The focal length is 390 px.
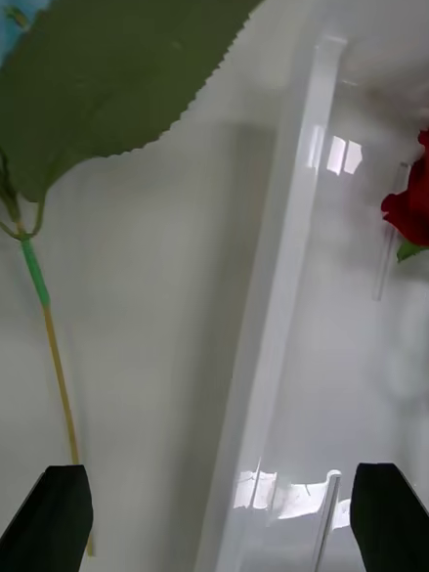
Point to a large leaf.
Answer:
[108,69]

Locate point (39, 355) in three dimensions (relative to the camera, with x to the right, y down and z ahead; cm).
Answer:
(-8.8, 3.5, 19.1)

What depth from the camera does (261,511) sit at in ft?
0.71

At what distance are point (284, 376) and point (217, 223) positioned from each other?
91 millimetres

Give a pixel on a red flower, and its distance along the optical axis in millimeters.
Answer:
(428,196), 175 millimeters

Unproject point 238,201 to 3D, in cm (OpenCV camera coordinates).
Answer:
(1.3, -4.3, 19.8)

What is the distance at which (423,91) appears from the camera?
0.18 meters

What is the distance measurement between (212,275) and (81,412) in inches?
3.86

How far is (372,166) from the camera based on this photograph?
0.20 meters

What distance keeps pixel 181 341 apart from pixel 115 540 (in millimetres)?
117

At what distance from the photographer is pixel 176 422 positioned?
207 mm

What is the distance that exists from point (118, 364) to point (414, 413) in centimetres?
17.2

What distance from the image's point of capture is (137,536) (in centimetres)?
21.1

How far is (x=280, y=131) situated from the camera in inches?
7.56

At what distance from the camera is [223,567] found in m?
0.18

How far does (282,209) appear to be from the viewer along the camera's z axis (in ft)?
0.54
